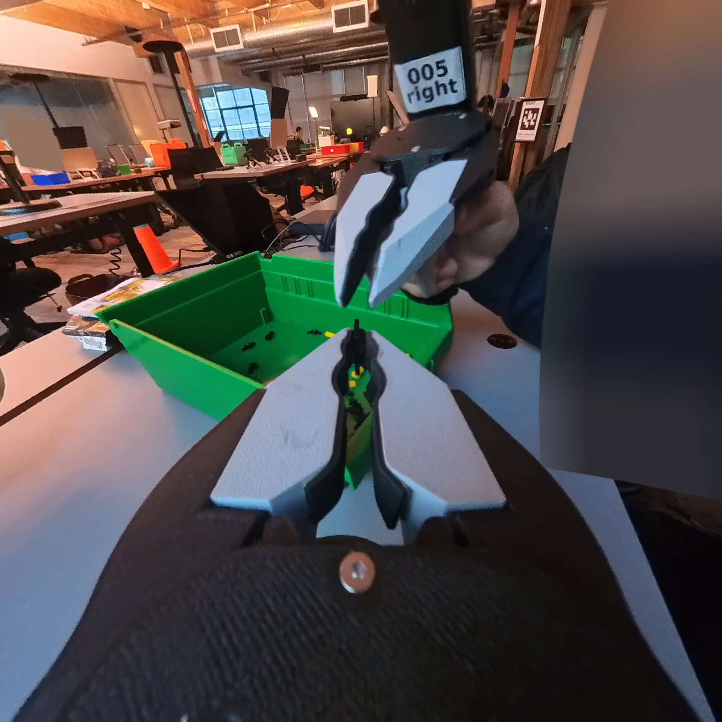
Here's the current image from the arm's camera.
So how far away from us is the spot at pixel x=38, y=460 in this picture? Tell me briefly.

It's about 28.2 cm away.

Which of the spot at pixel x=540, y=81 and the spot at pixel x=505, y=201 is at the greater distance from the camera? Tell me briefly.

The spot at pixel x=540, y=81, by depth.

Tell me which of the spot at pixel x=70, y=663 and the spot at pixel x=370, y=2 is more distant from the lens. Tell me briefly.

Probably the spot at pixel x=370, y=2.

Give me the range from the camera to the spot at pixel x=238, y=235. Tell me briefly.

Estimated at 78.5 cm.

At what distance from the camera does the spot at pixel x=168, y=161 appear? Tell me briefly.

It's roughly 443.3 cm from the lens.

Measure the spot at pixel x=70, y=663 to the spot at pixel x=168, y=161, straight line. Tell me briefly.

roughly 598.0 cm

Can you measure the spot at pixel x=238, y=235 to the spot at pixel x=505, y=201? Tell me briefly.

~74.5 cm

